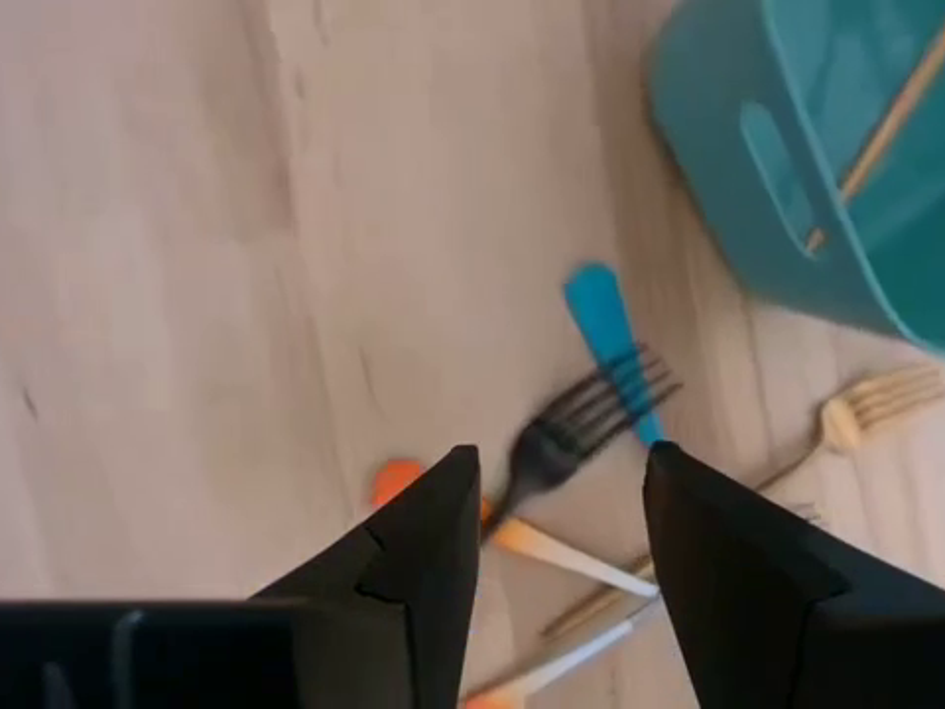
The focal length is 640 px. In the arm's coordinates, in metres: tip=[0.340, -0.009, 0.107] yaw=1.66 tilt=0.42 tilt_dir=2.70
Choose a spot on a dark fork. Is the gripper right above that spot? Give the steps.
Dark fork: pixel (607, 402)
Where the gripper would land: (465, 413)
Error right in the image ≈ 0.053 m
Error up in the image ≈ 0.002 m
Image right, in the arm's axes = (cos(yaw), sin(yaw)) = (cos(1.66), sin(1.66)) = (-0.089, 0.996)
Image up, in the arm's axes = (-sin(yaw), cos(yaw)) = (-0.996, -0.089)
Move = error right × image right + error up × image up = 0.053 × (-0.089, 0.996) + 0.002 × (-0.996, -0.089) = (-0.007, 0.053) m
Goal = tip + move = (0.340, -0.009) + (-0.007, 0.053) = (0.333, 0.044) m
Length of the move = √((-0.007)² + 0.053²) = 0.053 m
Lined up (within 0.02 m)? 0.053 ≥ 0.02, so no
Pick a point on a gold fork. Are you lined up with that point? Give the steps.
Gold fork: pixel (892, 394)
Where the gripper would land: (465, 413)
Error right in the image ≈ 0.181 m
Error up in the image ≈ 0.004 m
Image right, in the arm's axes = (cos(yaw), sin(yaw)) = (cos(1.66), sin(1.66)) = (-0.089, 0.996)
Image up, in the arm's axes = (-sin(yaw), cos(yaw)) = (-0.996, -0.089)
Move = error right × image right + error up × image up = 0.181 × (-0.089, 0.996) + 0.004 × (-0.996, -0.089) = (-0.020, 0.180) m
Goal = tip + move = (0.340, -0.009) + (-0.020, 0.180) = (0.320, 0.171) m
Length of the move = √((-0.020)² + 0.180²) = 0.181 m
Lined up (within 0.02 m)? 0.181 ≥ 0.02, so no
